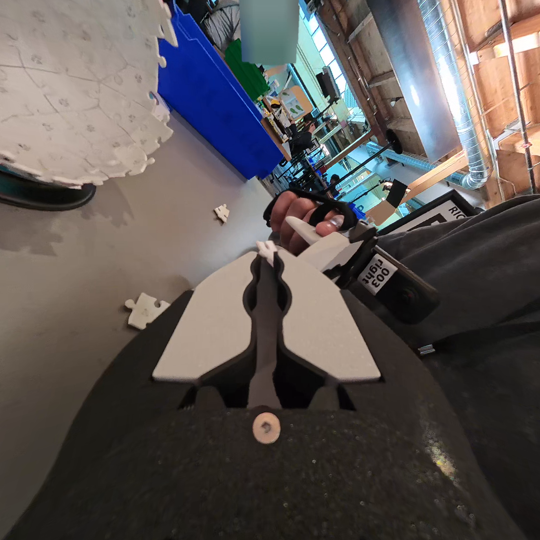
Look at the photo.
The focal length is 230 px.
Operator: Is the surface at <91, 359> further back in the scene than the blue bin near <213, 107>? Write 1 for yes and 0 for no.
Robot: 0
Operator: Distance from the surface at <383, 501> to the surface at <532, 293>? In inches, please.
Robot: ~12.4 in
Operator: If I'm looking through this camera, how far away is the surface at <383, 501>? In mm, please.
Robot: The surface at <383, 501> sits about 40 mm away.
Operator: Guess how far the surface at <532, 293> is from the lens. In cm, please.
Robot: 23.1 cm.
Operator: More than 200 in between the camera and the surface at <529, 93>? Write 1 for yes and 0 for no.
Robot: 0
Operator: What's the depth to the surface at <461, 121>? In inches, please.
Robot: Maybe 120.6 in.
